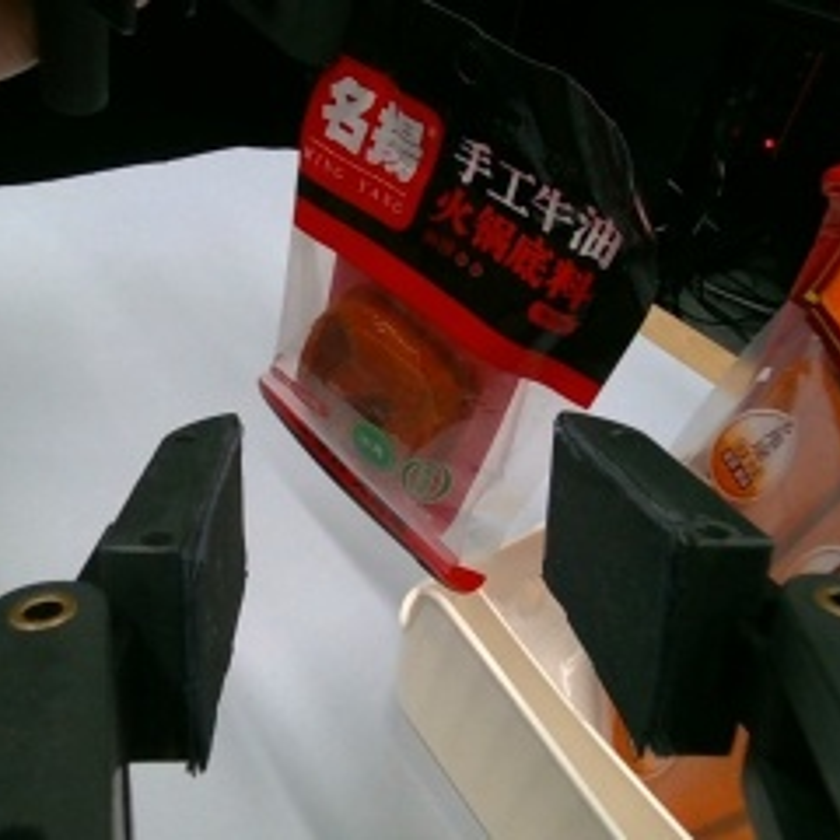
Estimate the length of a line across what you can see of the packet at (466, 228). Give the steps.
True size ≈ 12.2 cm
Opposite edges: (340, 480), (547, 67)
Size in pixels = √((547 - 340)² + (480 - 67)²) = 462 px
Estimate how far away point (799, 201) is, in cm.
185.7
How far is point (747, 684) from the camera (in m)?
0.071
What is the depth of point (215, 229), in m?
0.585
